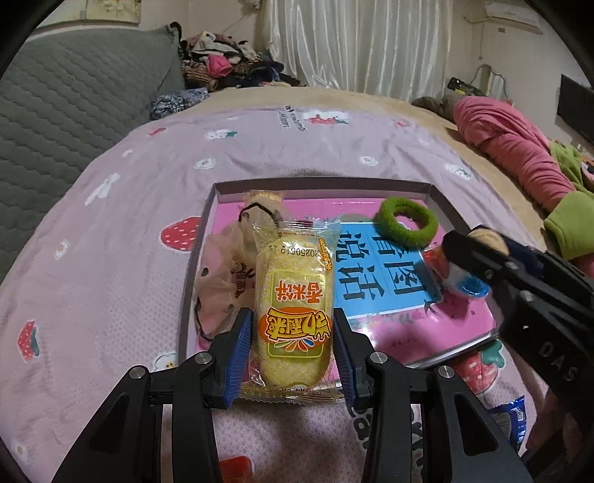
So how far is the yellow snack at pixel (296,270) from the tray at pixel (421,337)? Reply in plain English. Straight-line distance, the yellow snack at pixel (296,270) to the tray at pixel (421,337): 0.136 metres.
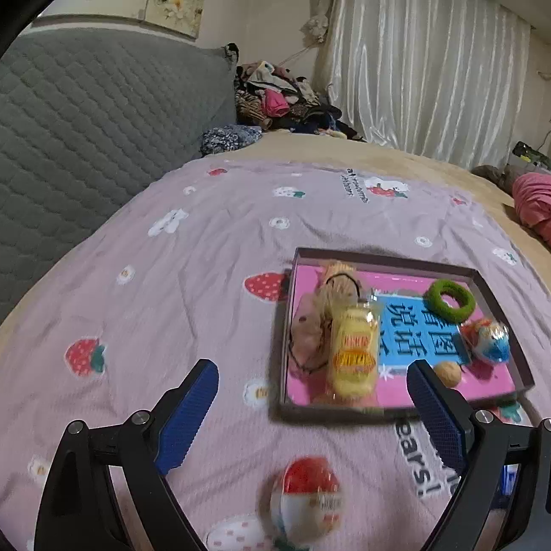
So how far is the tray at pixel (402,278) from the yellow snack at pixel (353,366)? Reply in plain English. Straight-line distance, the tray at pixel (402,278) to the yellow snack at pixel (353,366): 0.221 metres.
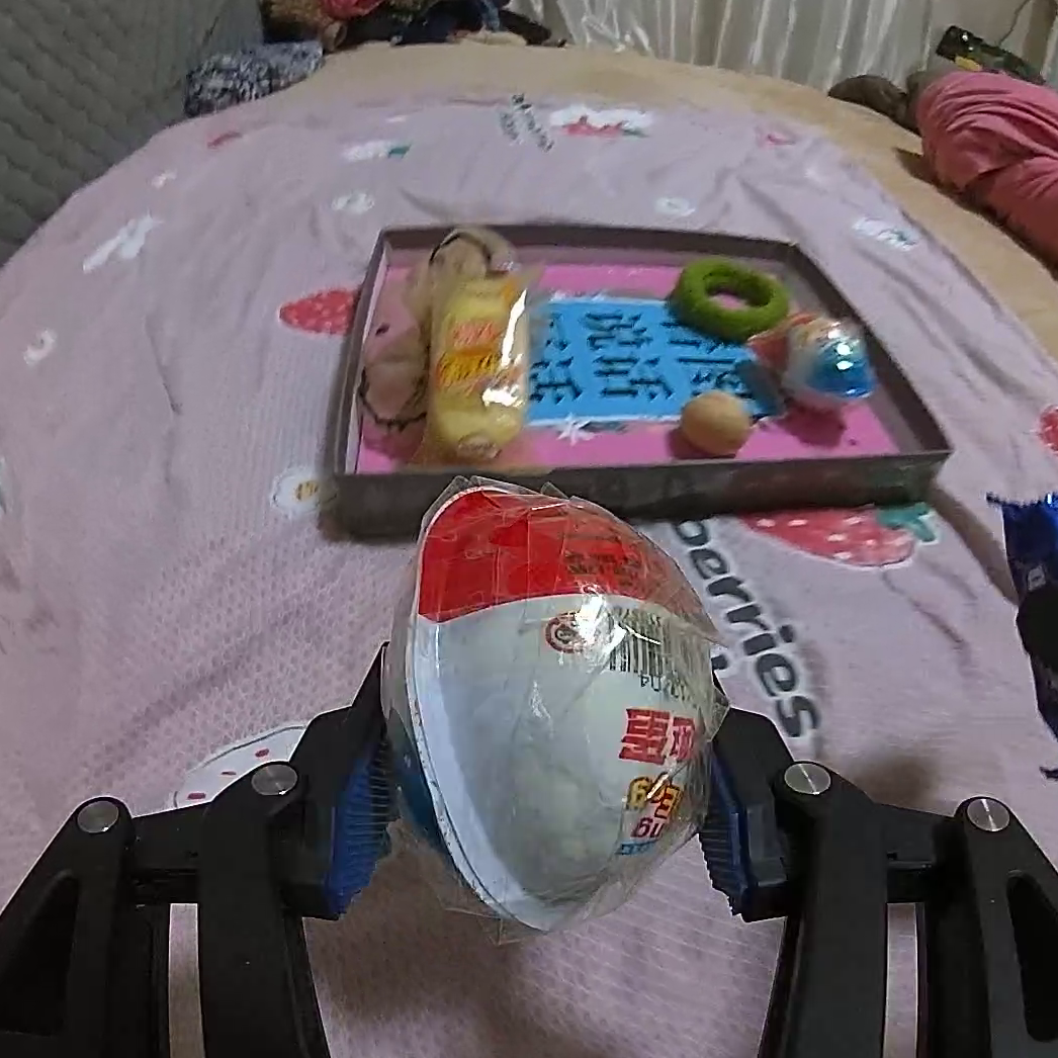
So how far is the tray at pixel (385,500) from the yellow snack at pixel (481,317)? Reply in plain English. Straight-line distance, the tray at pixel (385,500) to the yellow snack at pixel (481,317): 0.087 metres.
